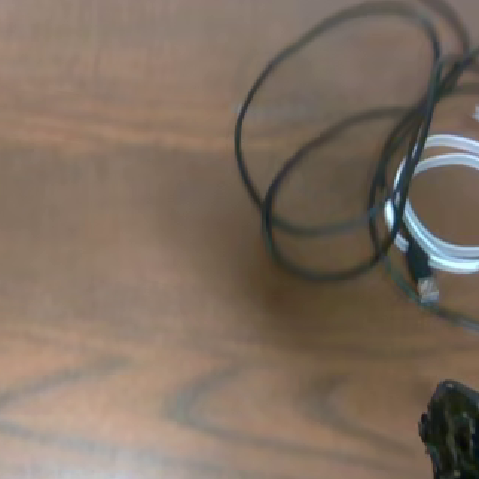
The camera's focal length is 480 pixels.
Query: Robot, is the small plug near (417,256) under 60 centimetres from your finger tips?
Result: yes
